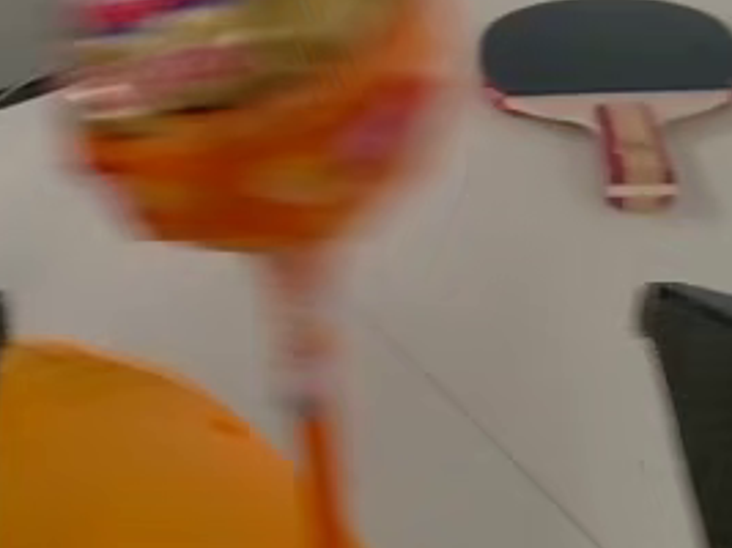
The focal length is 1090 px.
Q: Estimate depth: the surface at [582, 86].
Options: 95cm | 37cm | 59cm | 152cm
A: 59cm
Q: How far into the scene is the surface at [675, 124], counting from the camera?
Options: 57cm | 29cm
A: 57cm
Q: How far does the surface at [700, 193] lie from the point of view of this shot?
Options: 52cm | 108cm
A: 52cm
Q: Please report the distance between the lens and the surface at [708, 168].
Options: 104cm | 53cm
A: 53cm
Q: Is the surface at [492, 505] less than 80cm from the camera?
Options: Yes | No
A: Yes
